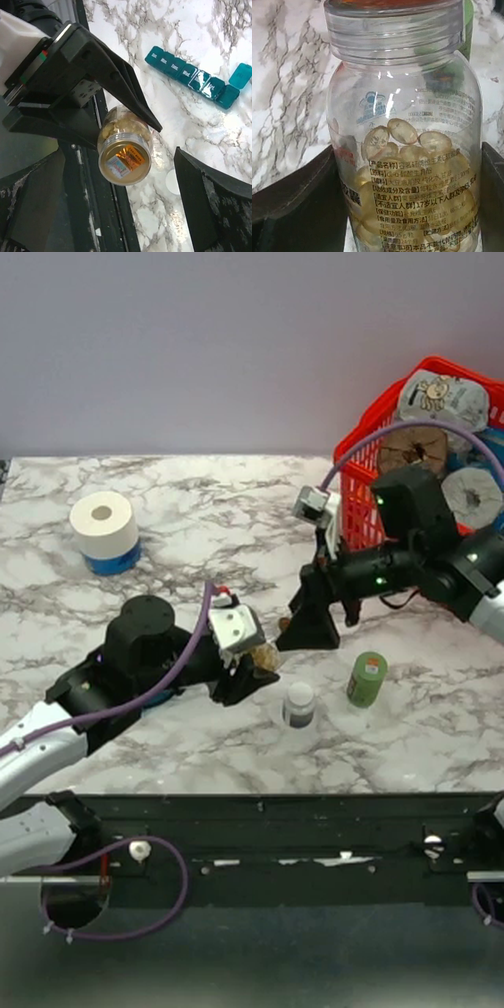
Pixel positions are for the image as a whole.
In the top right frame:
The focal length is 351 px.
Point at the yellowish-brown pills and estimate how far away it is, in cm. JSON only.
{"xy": [410, 187], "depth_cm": 10.2}
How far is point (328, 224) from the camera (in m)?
0.108
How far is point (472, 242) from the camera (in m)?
0.124
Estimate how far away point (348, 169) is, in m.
0.108
